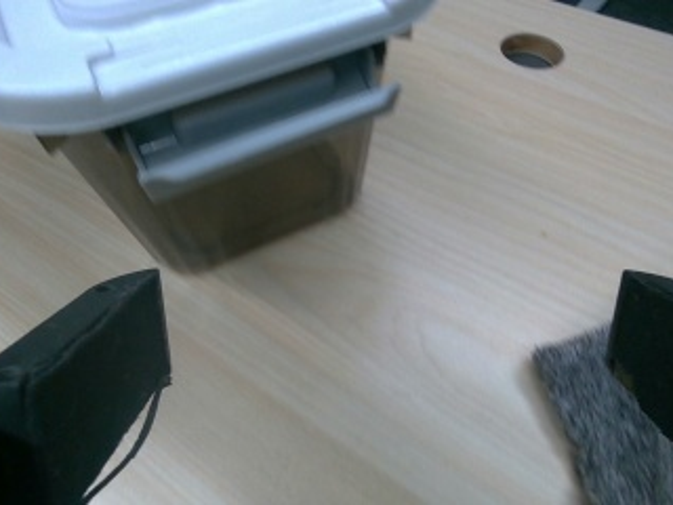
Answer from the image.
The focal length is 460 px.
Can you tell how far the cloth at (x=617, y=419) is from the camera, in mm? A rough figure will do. 186 millimeters
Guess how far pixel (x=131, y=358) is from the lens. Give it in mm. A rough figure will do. 74 millimeters
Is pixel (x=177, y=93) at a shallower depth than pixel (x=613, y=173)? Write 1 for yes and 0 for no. 1
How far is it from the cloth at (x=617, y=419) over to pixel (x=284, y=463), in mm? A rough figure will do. 140 millimeters
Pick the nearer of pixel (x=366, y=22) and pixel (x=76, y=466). pixel (x=76, y=466)
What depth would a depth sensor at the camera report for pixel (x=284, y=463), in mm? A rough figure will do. 195 millimeters
